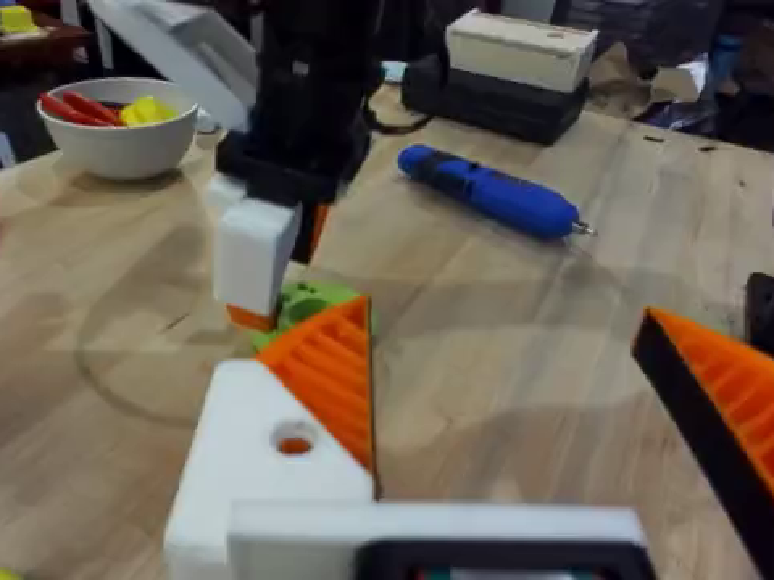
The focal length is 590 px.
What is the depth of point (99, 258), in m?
0.495
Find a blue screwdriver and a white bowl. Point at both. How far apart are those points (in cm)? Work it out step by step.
Blue screwdriver: at (513, 200), depth ≈ 56.7 cm
White bowl: at (123, 153), depth ≈ 55.7 cm
Offset in the image plane ≈ 37.5 cm
Depth offset = 56.7 - 55.7 = 1.0 cm
Straight-line distance = sqrt(offset in the image plane^2 + depth offset^2) = sqrt(37.5^2 + 1.0^2) = 37.5 cm
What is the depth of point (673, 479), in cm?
35.6
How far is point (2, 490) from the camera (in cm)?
31.5
